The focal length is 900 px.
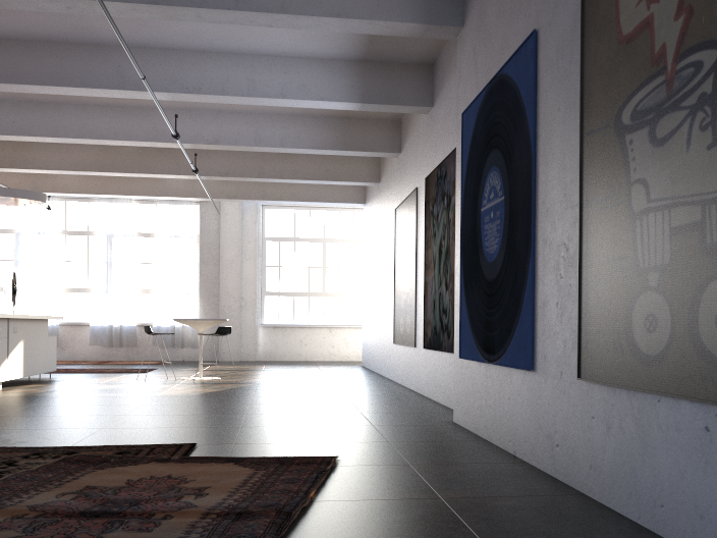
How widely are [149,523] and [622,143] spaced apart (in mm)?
2634

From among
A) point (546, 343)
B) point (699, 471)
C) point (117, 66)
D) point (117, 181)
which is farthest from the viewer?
point (117, 181)

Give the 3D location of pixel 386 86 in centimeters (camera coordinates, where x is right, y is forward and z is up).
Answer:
(34, 1081, 215)

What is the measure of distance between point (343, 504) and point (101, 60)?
7.70 metres

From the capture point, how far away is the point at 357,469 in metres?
5.31

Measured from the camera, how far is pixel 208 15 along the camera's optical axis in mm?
7951

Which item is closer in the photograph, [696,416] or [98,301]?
[696,416]

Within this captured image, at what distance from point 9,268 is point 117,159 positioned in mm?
6789

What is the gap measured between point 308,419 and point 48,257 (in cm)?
1497

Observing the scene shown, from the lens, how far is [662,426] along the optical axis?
3558 millimetres

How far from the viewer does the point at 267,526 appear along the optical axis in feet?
11.9

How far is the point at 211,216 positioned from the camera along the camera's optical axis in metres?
21.9

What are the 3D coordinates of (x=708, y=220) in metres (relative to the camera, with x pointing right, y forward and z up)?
(1.27, 3.20, 0.18)

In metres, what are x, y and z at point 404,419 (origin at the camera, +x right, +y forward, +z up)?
(0.42, 8.21, -1.38)

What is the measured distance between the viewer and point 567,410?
15.7 ft

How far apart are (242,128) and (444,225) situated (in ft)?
15.7

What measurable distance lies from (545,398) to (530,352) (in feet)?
1.32

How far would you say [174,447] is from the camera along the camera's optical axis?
6.16 m

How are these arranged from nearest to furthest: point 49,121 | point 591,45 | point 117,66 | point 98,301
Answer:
point 591,45 < point 117,66 < point 49,121 < point 98,301

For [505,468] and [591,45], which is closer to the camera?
[591,45]

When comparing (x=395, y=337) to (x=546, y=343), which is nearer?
(x=546, y=343)

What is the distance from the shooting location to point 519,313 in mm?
5786

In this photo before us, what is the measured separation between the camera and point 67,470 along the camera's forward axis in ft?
16.9
